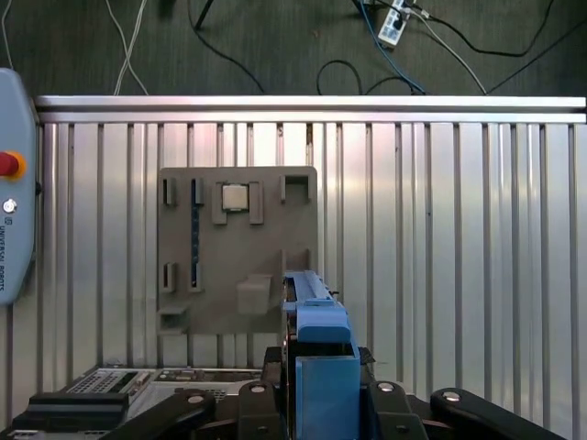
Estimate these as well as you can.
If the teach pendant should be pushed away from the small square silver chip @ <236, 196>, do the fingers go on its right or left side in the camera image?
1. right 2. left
1.
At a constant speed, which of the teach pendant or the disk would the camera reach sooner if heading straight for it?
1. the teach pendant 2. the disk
2.
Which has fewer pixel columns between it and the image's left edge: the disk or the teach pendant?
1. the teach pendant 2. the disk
1.
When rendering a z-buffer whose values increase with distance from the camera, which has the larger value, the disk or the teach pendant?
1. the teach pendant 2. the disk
1.
